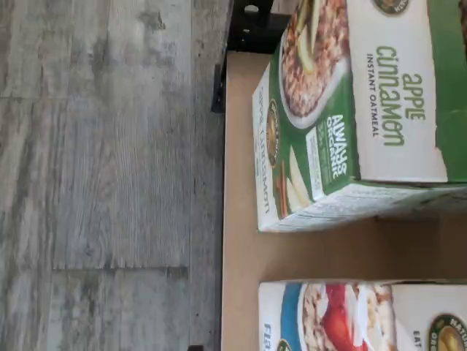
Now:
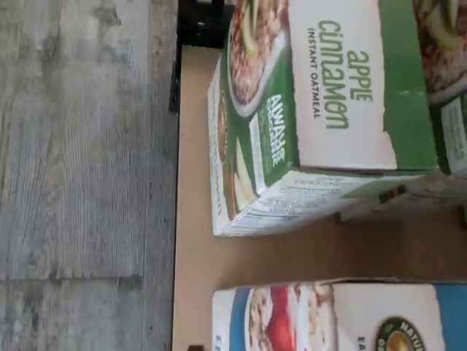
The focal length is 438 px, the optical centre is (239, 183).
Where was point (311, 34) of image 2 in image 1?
[370, 59]
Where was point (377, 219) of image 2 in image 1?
[414, 217]
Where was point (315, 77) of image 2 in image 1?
[374, 98]
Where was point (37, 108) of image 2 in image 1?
[90, 109]
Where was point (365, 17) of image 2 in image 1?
[418, 42]
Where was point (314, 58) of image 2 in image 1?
[372, 81]
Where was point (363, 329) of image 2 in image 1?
[418, 324]
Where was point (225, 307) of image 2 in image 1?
[274, 299]
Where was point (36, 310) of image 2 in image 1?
[93, 297]
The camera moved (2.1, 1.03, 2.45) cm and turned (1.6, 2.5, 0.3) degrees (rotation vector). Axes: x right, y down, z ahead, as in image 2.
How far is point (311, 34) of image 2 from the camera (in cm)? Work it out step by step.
In image 1: (370, 59)
Lens distortion: small
With the camera's turn undone = (370, 59) rotated by (-1.6, -2.5, -0.3) degrees = (348, 73)
Disparity in y = 73 - 34 = 39 px
Pixels from centre = 73 - 183 = -110 px
Depth = (focal length × move down - pixels from centre × move ahead) / disparity = (438 × 1.03 - (-110) × 2.45) / 39 = (451.14 - (-269.5)) / 39 = 720.64 / 39 = 18.5 cm
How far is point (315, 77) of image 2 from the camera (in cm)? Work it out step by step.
In image 1: (374, 98)
Lens distortion: small
With the camera's turn undone = (374, 98) rotated by (-1.6, -2.5, -0.3) degrees = (352, 111)
Disparity in x = 352 - 315 = 37 px
Pixels from centre = 352 - 239 = 113 px
Depth = (focal length × move right - pixels from centre × move ahead) / disparity = (438 × 2.1 - 113 × 2.45) / 37 = (919.8 - 276.85) / 37 = 642.95 / 37 = 17.4 cm
